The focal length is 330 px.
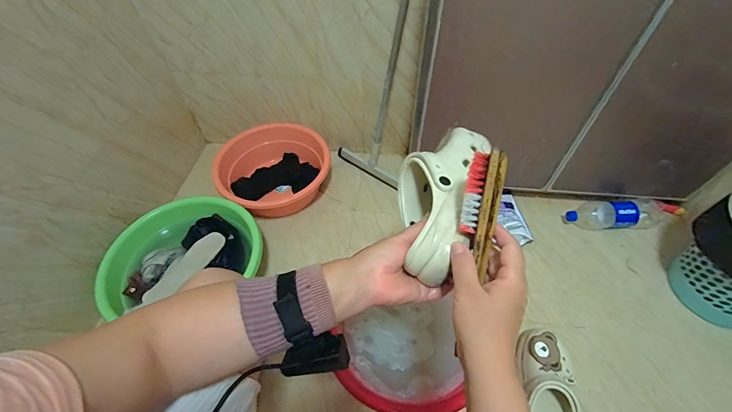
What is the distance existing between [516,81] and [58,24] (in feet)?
3.20

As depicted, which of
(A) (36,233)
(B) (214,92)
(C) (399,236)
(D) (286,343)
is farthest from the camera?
(B) (214,92)

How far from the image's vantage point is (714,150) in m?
0.80

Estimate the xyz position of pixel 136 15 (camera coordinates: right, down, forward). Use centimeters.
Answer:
(-56.7, -47.0, 82.2)

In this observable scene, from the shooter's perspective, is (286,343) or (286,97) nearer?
(286,343)

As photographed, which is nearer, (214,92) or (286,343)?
(286,343)

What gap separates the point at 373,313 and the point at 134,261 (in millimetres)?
612

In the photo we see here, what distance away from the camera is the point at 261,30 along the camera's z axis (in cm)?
86.7

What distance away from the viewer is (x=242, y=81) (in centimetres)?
100.5

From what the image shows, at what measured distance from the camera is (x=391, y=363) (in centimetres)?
69.0

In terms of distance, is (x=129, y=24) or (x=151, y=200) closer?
(x=129, y=24)

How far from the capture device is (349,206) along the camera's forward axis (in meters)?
1.03

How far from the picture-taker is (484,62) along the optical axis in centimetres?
71.2

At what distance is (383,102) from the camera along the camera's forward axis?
0.91 meters

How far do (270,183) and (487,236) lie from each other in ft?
2.78

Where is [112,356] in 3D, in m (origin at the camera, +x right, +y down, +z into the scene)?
(-0.207, 0.123, 0.272)

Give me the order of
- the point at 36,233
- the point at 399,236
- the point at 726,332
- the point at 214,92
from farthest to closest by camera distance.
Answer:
the point at 214,92 → the point at 726,332 → the point at 36,233 → the point at 399,236

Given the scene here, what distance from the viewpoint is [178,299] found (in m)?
0.33

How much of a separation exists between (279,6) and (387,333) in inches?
31.89

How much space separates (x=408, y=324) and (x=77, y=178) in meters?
0.81

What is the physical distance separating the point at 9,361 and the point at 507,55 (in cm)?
82.5

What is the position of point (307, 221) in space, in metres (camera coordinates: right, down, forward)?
(-0.180, 0.046, 1.017)

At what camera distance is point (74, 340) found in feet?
0.88
